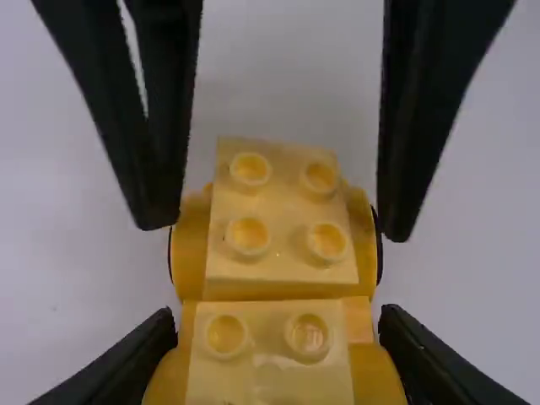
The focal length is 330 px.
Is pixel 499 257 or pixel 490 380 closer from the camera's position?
pixel 490 380

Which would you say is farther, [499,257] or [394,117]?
[499,257]

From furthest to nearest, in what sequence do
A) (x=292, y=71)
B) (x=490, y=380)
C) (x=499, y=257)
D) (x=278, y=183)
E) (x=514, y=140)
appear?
(x=292, y=71)
(x=514, y=140)
(x=499, y=257)
(x=278, y=183)
(x=490, y=380)

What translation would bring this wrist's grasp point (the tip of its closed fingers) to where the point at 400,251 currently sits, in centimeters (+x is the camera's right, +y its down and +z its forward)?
(4.5, -1.8, 2.7)

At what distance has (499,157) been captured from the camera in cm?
14.7

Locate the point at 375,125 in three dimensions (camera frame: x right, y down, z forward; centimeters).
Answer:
(4.7, -3.8, 15.7)

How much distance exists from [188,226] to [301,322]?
4.0 centimetres

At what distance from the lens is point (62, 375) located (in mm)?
100

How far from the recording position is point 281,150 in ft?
0.271

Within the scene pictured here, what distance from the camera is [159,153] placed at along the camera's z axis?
3.32 inches

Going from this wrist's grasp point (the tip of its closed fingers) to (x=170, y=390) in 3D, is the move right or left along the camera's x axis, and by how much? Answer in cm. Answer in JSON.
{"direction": "left", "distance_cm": 2.1}

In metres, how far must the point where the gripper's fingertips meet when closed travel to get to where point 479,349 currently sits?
0.066

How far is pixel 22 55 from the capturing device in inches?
7.48

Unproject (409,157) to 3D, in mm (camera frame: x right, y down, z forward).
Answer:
(25, -9, 63)

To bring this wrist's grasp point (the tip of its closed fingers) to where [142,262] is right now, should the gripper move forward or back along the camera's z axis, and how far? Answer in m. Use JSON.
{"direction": "forward", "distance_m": 0.025}

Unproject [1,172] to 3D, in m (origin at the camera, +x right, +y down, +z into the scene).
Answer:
(-0.121, -0.015, 0.143)

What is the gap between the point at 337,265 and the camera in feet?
0.233

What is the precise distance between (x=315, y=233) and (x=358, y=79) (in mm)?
132

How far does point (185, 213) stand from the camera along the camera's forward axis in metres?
0.091

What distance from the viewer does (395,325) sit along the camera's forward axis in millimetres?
78

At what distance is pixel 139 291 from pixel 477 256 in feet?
0.402

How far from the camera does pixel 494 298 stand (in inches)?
4.43

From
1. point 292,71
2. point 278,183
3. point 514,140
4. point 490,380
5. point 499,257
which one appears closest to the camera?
point 490,380

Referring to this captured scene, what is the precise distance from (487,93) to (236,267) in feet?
0.564

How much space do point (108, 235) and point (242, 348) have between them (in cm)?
8.8

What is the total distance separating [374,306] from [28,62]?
8.78 inches
